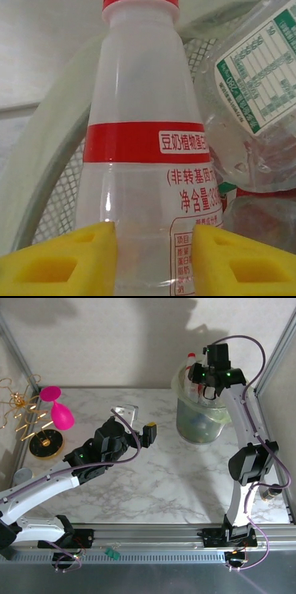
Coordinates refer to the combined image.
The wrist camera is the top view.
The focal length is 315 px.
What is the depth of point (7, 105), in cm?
55.8
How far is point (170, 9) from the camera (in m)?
0.12
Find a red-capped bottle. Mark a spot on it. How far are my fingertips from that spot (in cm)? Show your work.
Where the fingertips would meet: pixel (155, 240), depth ~ 9.3 cm
Red-capped bottle: pixel (138, 84), depth ~ 10.4 cm
Ahead = object depth - fingertip depth = 10.4 - 9.3 = 1.1 cm
Right of the fingertips ~ -0.5 cm
Down from the fingertips ~ -4.7 cm
Total distance = sqrt(ahead**2 + right**2 + down**2) = sqrt(1.1**2 + (-0.5)**2 + (-4.7)**2) = 4.9 cm
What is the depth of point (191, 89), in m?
0.12
